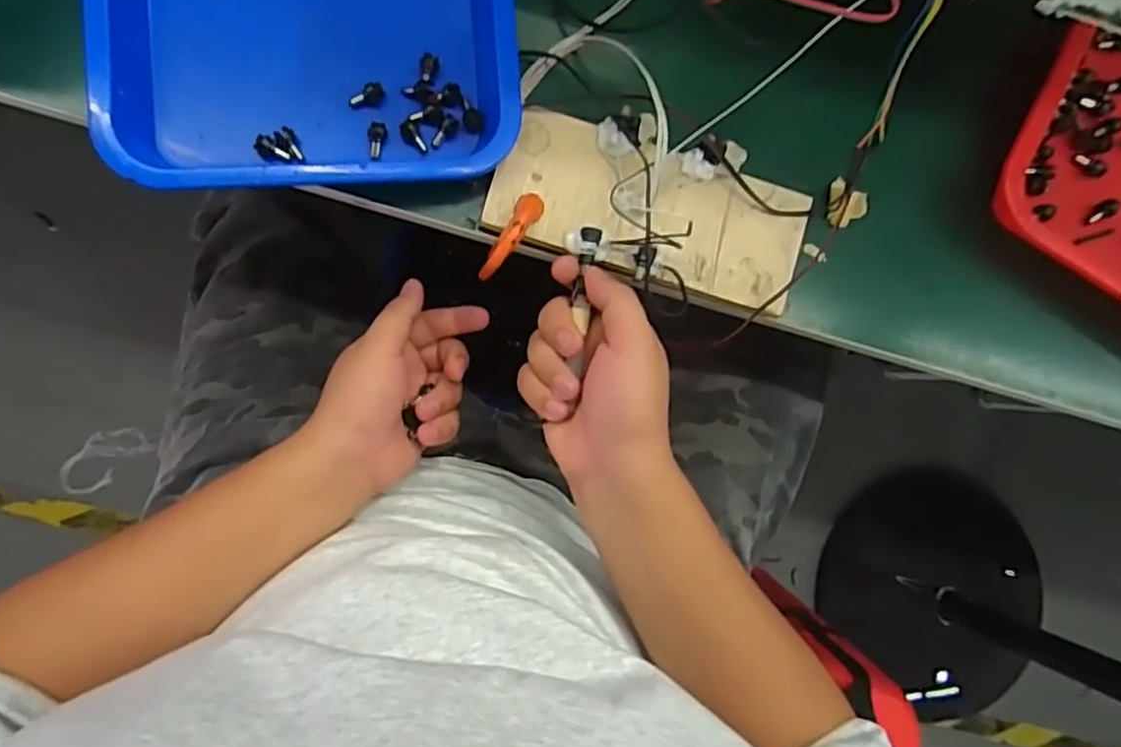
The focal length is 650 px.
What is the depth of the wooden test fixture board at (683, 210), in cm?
40.0
